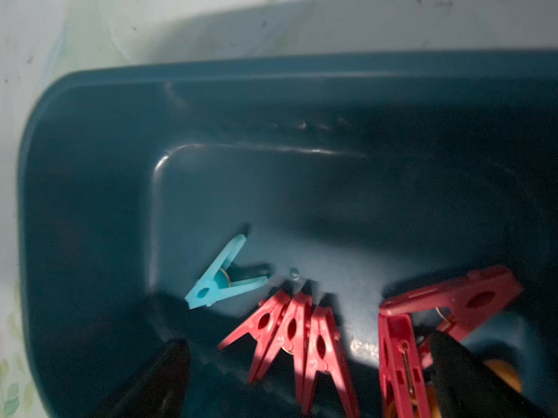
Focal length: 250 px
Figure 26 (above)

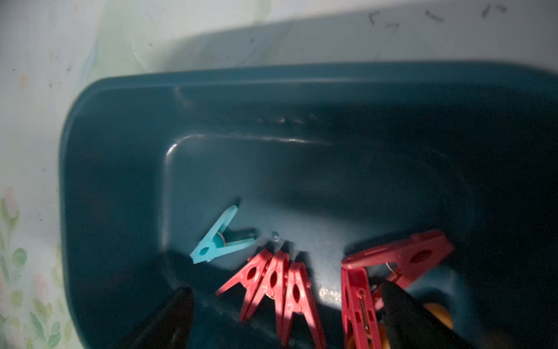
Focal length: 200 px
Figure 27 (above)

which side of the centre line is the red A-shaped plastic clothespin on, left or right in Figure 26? right
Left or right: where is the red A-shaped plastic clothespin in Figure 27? right
